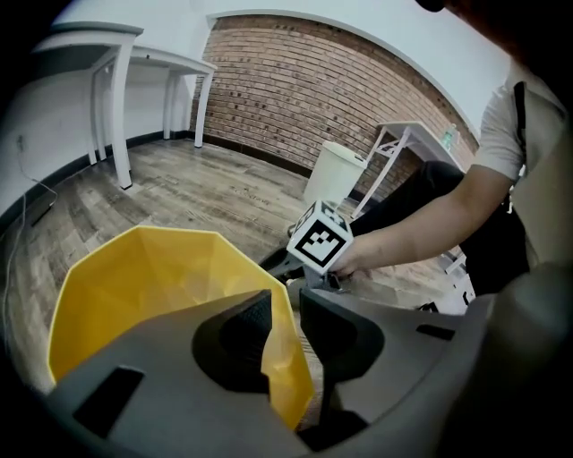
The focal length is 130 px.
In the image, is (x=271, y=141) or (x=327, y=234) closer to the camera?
(x=327, y=234)

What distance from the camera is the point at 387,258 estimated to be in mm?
188

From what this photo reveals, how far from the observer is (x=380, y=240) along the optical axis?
0.192 metres

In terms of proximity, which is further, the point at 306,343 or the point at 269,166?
the point at 269,166

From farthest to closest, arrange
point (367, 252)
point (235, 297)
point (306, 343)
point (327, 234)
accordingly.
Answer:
point (306, 343), point (367, 252), point (327, 234), point (235, 297)

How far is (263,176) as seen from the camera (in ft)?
3.258

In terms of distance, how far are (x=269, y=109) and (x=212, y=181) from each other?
2.863 ft

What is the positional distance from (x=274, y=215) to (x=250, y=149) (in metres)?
0.948

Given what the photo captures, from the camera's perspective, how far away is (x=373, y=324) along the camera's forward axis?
0.043 meters

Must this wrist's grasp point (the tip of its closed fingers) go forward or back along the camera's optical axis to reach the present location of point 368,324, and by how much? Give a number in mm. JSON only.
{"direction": "back", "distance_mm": 65}

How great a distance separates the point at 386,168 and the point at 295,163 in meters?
0.803

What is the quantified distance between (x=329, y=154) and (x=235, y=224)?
1.985ft

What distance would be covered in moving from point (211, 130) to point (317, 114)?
1.082 m

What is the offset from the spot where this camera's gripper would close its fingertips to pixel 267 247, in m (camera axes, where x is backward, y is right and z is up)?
(-0.408, -0.084, -0.033)

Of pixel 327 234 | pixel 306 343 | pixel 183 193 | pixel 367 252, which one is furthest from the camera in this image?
pixel 183 193

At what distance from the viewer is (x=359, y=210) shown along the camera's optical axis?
92.2 centimetres

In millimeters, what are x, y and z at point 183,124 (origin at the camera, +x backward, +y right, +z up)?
(-1070, -1153, 1120)

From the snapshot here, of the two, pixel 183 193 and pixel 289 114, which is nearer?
pixel 183 193

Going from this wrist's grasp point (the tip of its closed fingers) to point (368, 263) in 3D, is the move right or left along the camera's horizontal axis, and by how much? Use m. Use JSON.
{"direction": "right", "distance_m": 0.128}

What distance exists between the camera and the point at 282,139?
1.144 m

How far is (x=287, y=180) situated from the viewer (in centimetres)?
109.7

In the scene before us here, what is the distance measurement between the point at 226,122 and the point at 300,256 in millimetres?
1546

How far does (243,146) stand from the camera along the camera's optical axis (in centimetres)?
122.2

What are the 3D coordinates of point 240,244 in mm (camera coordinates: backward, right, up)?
(-482, -172, -73)

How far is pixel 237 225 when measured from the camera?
545 mm

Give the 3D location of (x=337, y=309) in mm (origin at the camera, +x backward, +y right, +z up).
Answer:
(-63, 27, -46)

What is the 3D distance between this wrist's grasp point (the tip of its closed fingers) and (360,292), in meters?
0.536
